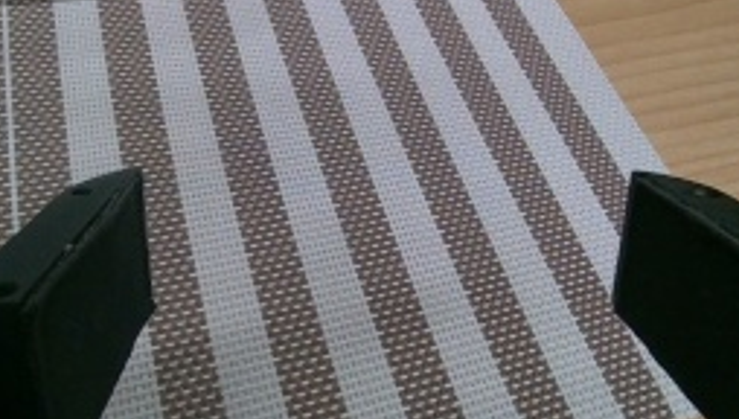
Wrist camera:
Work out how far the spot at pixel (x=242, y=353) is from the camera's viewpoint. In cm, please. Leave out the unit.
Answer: 12.7
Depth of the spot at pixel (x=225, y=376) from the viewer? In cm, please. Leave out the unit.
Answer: 12.4
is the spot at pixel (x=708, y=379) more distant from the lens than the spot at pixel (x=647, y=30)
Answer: no
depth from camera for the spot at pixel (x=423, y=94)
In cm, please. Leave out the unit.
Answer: 17.2
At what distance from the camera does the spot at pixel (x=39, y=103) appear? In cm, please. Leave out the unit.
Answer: 14.5
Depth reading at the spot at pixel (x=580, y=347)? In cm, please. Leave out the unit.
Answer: 14.4
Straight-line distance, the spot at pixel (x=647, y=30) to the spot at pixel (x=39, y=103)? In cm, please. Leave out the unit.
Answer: 18.2
